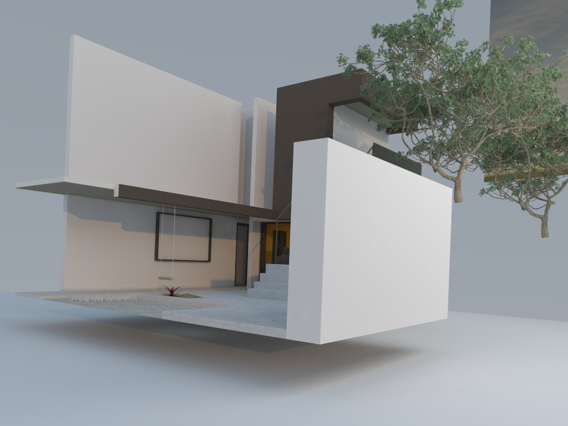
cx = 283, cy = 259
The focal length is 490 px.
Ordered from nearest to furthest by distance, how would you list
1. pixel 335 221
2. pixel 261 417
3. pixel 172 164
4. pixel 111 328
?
pixel 261 417 < pixel 335 221 < pixel 111 328 < pixel 172 164

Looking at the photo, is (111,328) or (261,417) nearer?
(261,417)

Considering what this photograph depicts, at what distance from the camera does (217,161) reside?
14.7 metres

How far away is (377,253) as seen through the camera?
6.63m

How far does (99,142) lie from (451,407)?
387 inches

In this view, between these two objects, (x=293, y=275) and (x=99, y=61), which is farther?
(x=99, y=61)

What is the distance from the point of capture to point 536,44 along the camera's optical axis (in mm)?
20884

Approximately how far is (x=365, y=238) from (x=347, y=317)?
3.47ft

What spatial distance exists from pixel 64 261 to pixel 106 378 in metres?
5.78

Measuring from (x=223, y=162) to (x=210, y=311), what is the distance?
328 inches

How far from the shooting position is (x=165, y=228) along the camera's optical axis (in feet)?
43.4

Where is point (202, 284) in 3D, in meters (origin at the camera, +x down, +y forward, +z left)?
(0.75, 14.39, 2.39)

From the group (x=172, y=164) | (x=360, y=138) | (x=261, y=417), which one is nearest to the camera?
(x=261, y=417)

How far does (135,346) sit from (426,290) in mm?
5004

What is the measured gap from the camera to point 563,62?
790 inches

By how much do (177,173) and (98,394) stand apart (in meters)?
8.99

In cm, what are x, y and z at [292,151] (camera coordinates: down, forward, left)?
(-300, 1361, -24)

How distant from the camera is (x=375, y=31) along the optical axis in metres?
9.88

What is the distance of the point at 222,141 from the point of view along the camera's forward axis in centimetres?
1485

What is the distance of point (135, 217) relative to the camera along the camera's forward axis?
12.5m

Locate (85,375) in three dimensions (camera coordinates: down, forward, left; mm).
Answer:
(1496, 6317, 2565)

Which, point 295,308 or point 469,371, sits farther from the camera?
point 469,371

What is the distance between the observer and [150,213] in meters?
12.8
